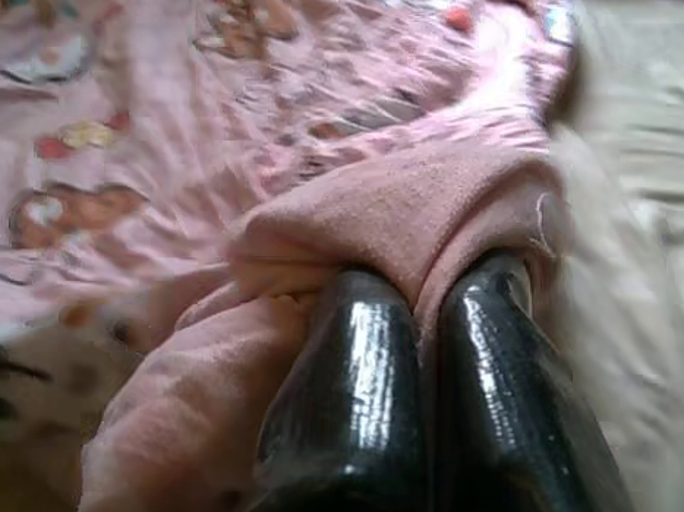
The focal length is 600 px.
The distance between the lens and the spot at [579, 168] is 59.4 cm.
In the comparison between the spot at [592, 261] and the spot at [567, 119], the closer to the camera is the spot at [592, 261].
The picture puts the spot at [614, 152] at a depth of 61.6 cm.
